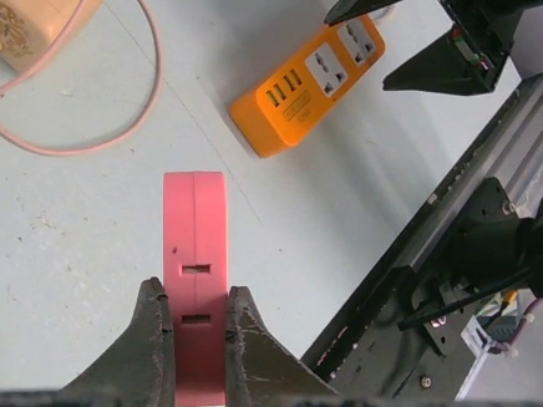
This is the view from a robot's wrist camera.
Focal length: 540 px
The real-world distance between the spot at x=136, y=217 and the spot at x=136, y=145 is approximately 4.8 cm.
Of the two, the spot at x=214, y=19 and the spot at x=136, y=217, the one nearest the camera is the spot at x=136, y=217.
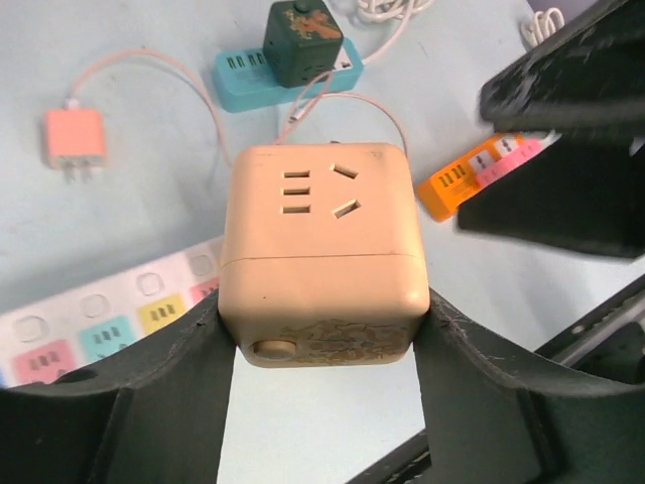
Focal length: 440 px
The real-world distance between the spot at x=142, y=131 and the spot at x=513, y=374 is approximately 41.2 cm.
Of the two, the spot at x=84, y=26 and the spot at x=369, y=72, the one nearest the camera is the spot at x=84, y=26.
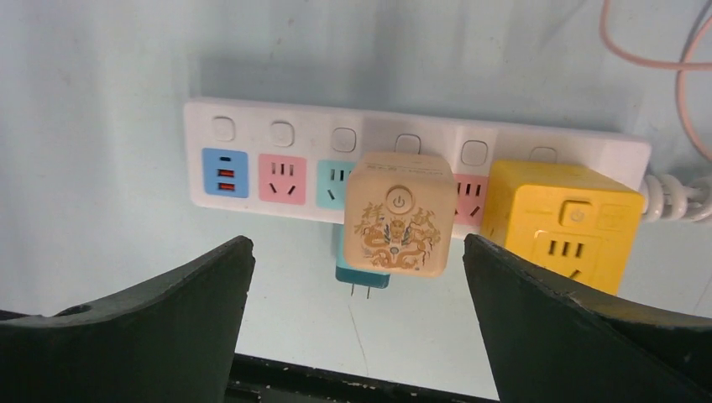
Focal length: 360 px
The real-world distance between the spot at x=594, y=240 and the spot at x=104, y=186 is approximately 36.3 cm.
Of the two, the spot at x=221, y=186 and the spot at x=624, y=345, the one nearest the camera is the spot at x=624, y=345.
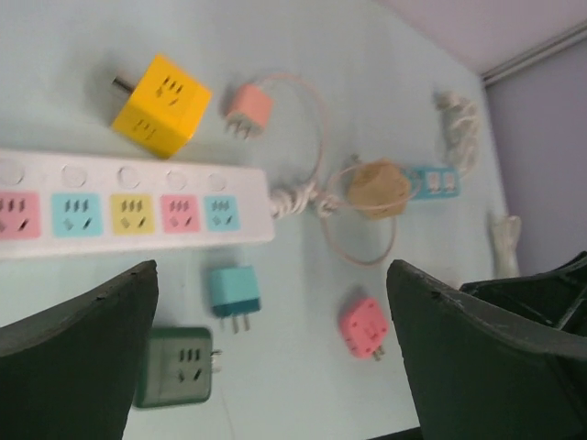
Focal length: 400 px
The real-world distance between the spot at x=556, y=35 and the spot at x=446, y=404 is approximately 100.6 cm.
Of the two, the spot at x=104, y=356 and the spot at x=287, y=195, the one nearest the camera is the spot at x=104, y=356.
